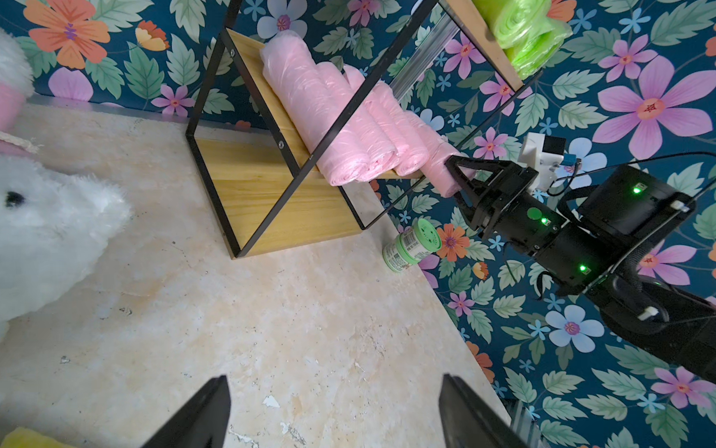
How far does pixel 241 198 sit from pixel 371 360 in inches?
12.21

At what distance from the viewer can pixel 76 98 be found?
0.358 m

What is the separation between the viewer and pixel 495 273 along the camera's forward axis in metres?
0.661

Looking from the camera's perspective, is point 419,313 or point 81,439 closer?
point 81,439

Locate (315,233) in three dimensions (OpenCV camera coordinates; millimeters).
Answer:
(-78, 17, 484)

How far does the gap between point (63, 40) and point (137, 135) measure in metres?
0.113

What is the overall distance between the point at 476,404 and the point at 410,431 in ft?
1.341

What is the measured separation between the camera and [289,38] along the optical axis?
285 millimetres

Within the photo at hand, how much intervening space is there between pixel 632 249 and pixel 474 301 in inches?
18.28

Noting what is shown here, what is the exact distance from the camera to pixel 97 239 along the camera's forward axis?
0.222 m

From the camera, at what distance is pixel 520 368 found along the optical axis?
2.132 feet

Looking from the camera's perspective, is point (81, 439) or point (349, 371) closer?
point (81, 439)

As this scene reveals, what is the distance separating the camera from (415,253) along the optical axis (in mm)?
556

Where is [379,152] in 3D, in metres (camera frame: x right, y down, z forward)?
(0.022, -0.072, 0.306)

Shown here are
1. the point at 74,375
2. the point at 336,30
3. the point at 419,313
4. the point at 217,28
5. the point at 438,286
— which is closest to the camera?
the point at 74,375

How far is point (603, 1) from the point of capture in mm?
518

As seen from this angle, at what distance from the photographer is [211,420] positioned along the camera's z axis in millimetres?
80

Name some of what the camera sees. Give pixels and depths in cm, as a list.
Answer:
- small green lidded jar (411, 246): 55.3 cm
